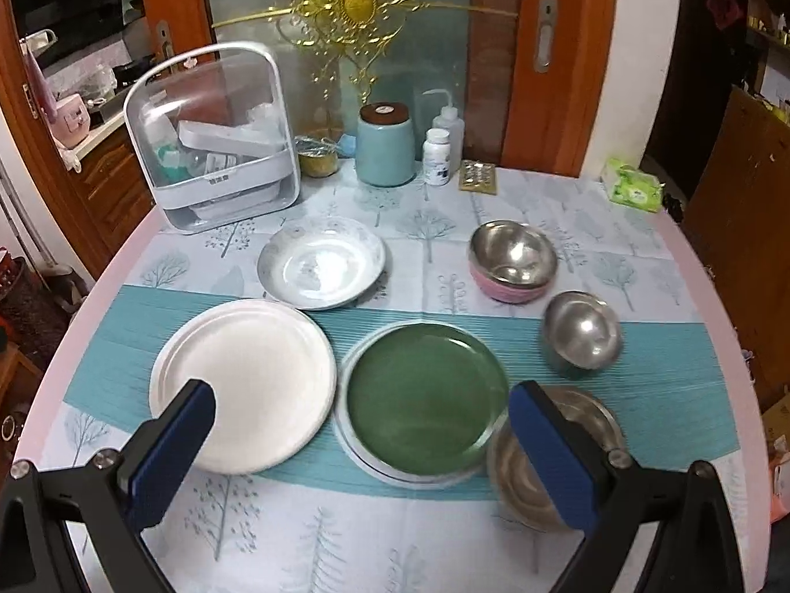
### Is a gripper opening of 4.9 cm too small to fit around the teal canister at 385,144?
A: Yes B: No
A

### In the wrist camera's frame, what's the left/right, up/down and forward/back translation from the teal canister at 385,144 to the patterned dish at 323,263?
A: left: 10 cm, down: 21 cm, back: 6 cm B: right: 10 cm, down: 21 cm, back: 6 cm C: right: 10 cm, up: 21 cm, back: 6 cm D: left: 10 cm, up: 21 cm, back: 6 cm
A

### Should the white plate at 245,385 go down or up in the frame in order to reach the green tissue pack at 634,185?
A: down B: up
B

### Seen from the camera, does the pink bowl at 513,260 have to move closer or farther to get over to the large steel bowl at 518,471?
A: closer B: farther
A

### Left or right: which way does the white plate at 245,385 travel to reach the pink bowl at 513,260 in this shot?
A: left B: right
B

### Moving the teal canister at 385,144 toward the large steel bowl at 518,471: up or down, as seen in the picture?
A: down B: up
A

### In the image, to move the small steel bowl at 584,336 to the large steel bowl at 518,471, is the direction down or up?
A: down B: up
A

